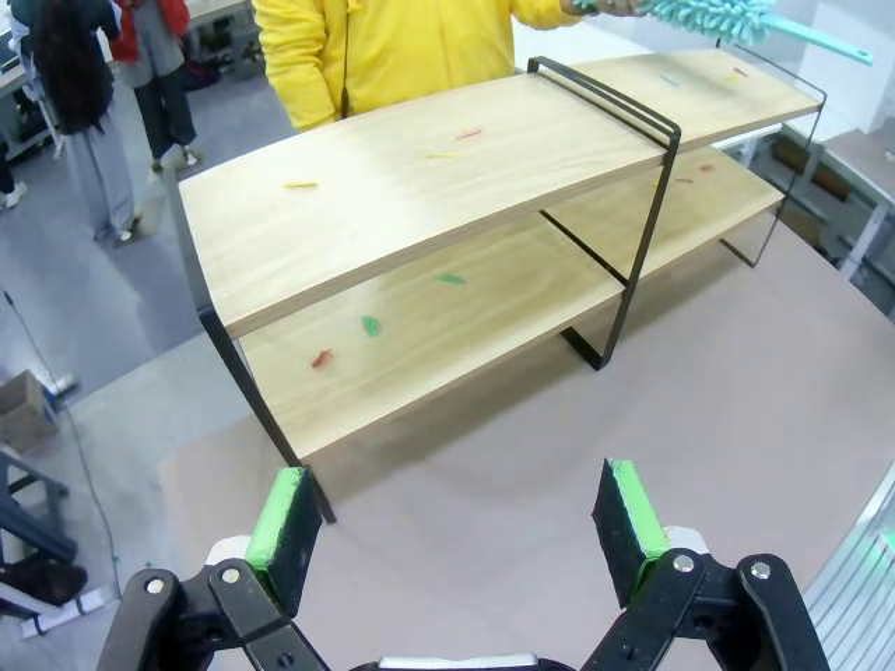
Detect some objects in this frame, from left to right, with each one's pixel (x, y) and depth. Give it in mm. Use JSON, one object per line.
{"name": "cardboard box", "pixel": [27, 414], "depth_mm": 1414}
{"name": "black stool", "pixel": [46, 536], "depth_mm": 1149}
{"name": "green paper scrap", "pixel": [371, 326], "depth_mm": 524}
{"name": "cardboard box", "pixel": [803, 222], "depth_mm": 2028}

